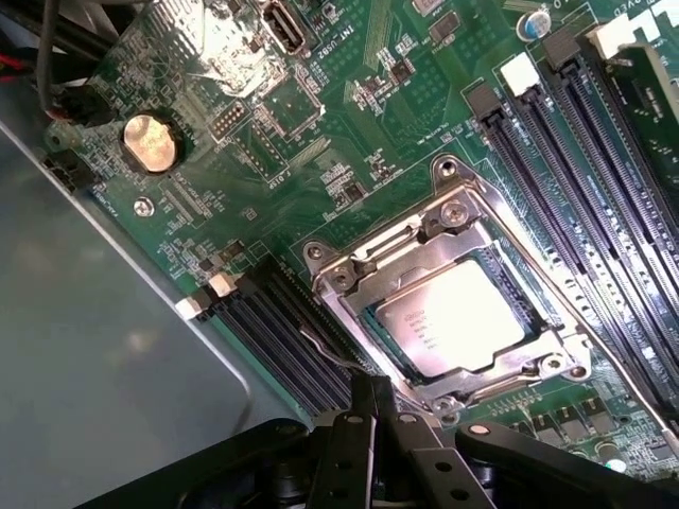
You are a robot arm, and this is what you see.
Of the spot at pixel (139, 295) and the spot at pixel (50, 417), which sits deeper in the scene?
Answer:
I'd go with the spot at pixel (139, 295).
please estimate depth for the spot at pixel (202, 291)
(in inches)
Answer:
Around 6.2 in.
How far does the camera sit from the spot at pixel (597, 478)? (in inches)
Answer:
Roughly 3.0 in from the viewpoint.
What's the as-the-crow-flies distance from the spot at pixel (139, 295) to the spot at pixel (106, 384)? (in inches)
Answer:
Looks like 1.5 in.
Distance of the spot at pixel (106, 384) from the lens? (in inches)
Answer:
The depth is 5.5 in.
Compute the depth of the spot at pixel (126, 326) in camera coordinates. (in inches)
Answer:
Close to 6.2 in.
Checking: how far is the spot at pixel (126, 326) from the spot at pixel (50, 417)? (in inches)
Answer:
My estimate is 1.6 in.
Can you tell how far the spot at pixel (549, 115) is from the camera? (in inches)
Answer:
I'd say 4.6 in.
